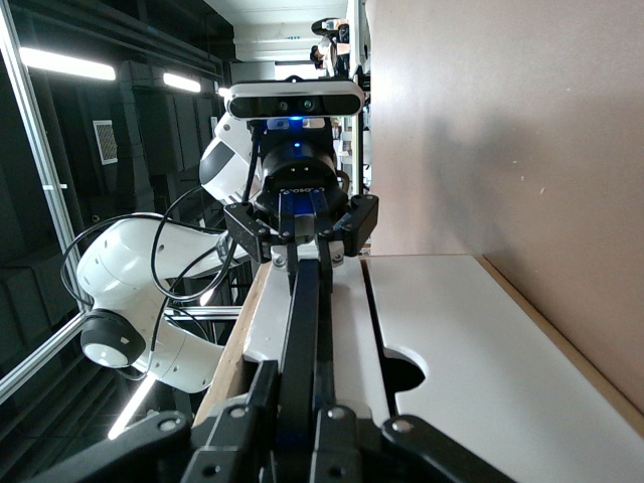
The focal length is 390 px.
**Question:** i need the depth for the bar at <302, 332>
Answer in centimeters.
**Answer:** 17.8 centimeters.

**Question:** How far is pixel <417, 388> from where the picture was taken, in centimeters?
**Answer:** 18.5 centimeters.

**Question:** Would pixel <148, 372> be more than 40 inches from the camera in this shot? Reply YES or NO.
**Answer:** NO.

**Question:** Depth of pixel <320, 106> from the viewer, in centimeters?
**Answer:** 30.4 centimeters.

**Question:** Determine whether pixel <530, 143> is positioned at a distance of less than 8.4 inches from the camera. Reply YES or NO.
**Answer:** NO.

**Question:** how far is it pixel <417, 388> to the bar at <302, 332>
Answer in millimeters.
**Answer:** 62 millimeters.

